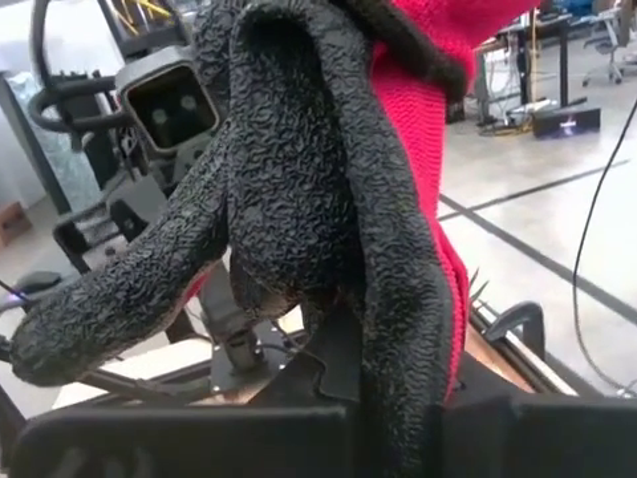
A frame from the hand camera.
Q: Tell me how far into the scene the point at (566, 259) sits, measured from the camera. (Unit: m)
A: 2.274m
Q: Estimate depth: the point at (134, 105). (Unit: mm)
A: 241mm
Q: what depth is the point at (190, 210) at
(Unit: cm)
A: 9.3cm
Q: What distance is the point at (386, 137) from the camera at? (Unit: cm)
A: 7.9cm
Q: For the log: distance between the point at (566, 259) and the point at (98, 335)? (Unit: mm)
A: 2584mm
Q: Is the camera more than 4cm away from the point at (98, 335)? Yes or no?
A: yes
